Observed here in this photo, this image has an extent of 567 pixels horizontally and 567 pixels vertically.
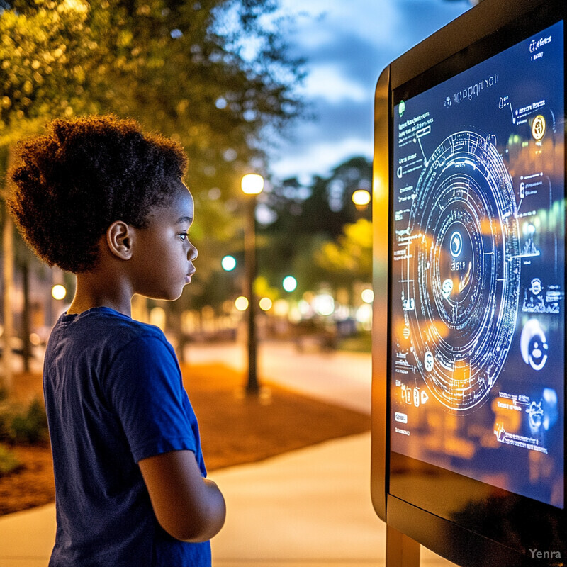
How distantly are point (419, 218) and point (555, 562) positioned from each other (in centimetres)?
127

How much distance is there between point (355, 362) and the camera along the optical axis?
22219 millimetres

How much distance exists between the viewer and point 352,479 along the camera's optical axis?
6582 mm

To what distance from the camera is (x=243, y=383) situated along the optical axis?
1514cm

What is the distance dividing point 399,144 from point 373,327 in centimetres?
78

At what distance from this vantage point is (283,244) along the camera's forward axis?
52219 millimetres

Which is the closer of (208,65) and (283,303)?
(208,65)

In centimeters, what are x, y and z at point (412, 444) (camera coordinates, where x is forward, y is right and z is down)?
(246, 50, 62)

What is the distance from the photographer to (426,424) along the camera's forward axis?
237 cm

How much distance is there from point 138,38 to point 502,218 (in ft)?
16.1

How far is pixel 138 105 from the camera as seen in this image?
285 inches

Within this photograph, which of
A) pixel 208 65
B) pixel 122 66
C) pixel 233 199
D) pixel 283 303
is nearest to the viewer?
pixel 122 66

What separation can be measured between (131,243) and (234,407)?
10.6 m

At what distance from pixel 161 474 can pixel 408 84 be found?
1.88m

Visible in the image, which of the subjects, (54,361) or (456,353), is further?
(456,353)

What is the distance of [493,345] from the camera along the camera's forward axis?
1978 mm

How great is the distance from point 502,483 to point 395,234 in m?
1.10

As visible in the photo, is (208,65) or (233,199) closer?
(208,65)

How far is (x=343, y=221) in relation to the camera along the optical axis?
2047 inches

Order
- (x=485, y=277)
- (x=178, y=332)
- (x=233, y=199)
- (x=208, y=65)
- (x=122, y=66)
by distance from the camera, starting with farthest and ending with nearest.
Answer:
(x=178, y=332) → (x=233, y=199) → (x=208, y=65) → (x=122, y=66) → (x=485, y=277)

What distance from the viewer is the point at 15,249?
36.4 feet

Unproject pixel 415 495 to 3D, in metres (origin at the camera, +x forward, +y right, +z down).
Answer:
(2.40, 0.49, 0.79)

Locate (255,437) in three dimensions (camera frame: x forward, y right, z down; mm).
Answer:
(9031, -395, 2173)
